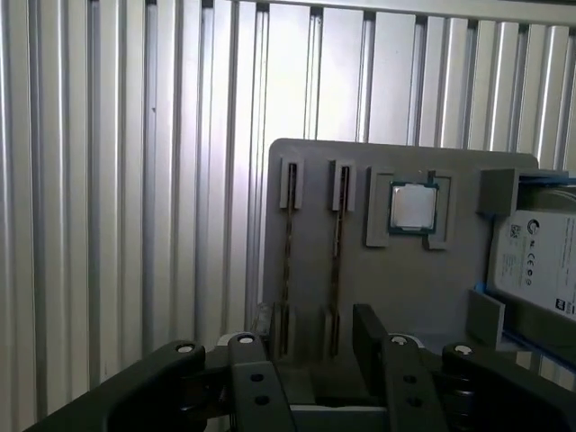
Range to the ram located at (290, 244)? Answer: 261 mm
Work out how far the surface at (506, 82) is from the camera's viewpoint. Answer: 267 mm
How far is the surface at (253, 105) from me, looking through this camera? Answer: 260 mm
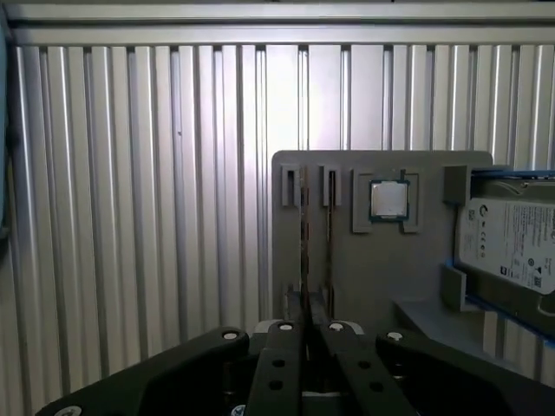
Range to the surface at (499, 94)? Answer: 316 mm
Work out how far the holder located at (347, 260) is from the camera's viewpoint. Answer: 320 mm
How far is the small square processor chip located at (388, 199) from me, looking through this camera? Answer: 304 mm
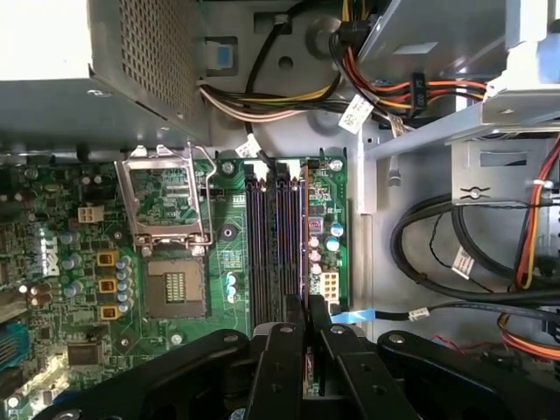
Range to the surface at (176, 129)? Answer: 167 mm
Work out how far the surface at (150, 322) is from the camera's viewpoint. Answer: 237 mm
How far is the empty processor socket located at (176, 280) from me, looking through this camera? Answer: 234 mm
